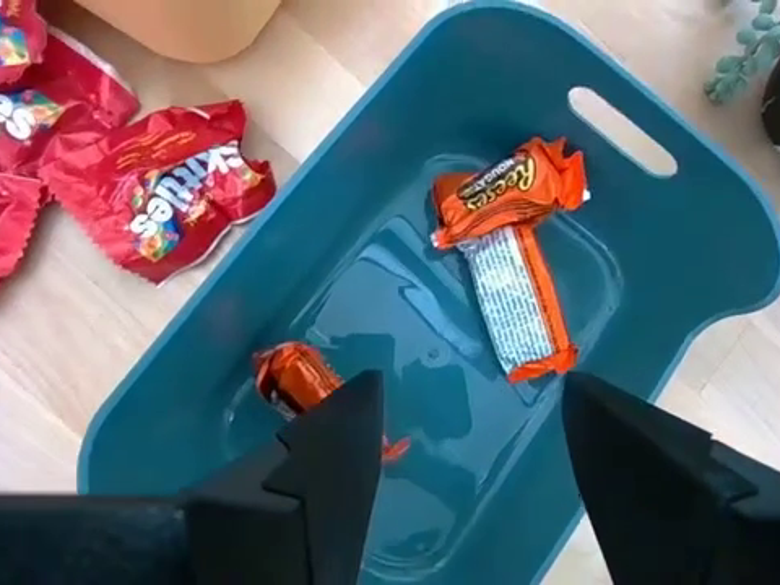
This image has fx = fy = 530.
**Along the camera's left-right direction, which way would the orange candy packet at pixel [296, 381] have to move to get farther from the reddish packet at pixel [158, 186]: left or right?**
right

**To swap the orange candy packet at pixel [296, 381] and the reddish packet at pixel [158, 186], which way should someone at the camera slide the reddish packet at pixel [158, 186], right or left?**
right

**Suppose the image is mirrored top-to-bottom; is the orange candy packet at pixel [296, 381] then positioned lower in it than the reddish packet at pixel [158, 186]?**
no

